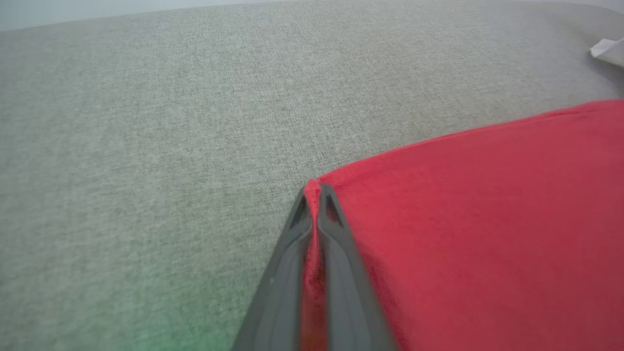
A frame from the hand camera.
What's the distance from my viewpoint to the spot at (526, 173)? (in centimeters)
11.3 cm
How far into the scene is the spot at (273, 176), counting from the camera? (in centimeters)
10.1 cm
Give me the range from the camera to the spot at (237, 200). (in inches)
3.7 in
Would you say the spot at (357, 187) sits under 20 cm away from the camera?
Yes
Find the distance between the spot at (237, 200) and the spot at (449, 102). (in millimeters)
128 mm
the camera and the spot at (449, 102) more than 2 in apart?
Yes
